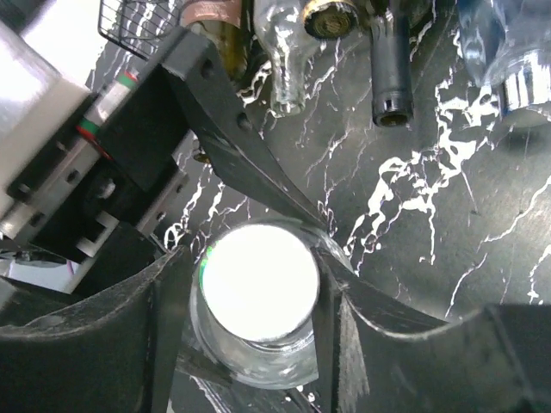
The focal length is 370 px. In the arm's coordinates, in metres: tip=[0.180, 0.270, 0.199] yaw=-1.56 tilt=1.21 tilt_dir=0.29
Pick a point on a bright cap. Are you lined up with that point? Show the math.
Bright cap: at (259, 275)
Where the gripper would land, going straight down: (397, 277)
Offset right in the image ≈ 0.024 m, ignoring height (the point only appears left of the landing spot because of the viewpoint)
Offset up in the image ≈ -0.011 m
Image right, in the arm's axes = (cos(yaw), sin(yaw)) = (cos(-1.56), sin(-1.56)) = (0.011, -1.000)
Image up, in the arm's axes = (-sin(yaw), cos(yaw)) = (1.000, 0.011)
Move = offset right × image right + offset up × image up = 0.024 × (0.011, -1.000) + (-0.011) × (1.000, 0.011) = (-0.011, -0.024) m
New position = tip + move = (0.180, 0.270) + (-0.011, -0.024) = (0.169, 0.246) m
Distance to move = √((-0.011)² + (-0.024)²) = 0.026 m
Lined up (within 0.02 m)? 0.026 ≥ 0.02, so no
